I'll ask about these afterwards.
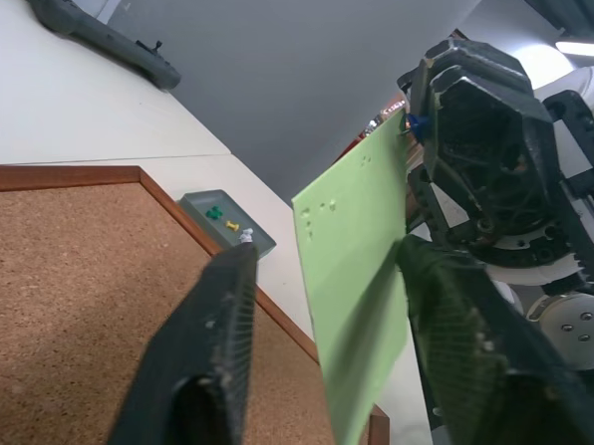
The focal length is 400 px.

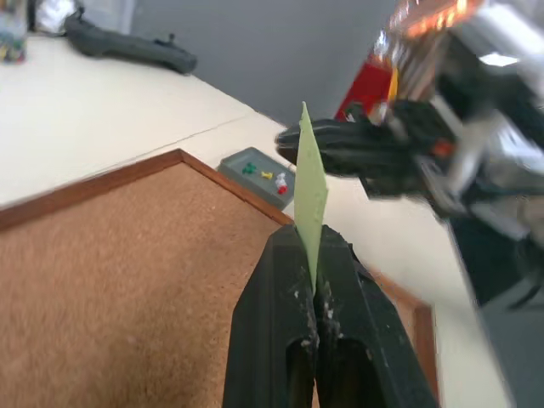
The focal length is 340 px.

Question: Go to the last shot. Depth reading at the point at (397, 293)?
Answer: The camera is 30.6 centimeters from the point at (397, 293).

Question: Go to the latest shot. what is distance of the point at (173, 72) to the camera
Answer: The point at (173, 72) sits about 65.2 centimeters away.

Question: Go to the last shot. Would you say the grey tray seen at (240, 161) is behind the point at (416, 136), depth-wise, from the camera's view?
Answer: yep

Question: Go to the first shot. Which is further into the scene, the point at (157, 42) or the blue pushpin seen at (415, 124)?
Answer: That would be the point at (157, 42).

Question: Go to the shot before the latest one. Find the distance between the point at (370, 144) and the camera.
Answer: It's 10.6 centimeters away.

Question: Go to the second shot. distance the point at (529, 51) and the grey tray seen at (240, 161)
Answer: About 30.9 centimeters.

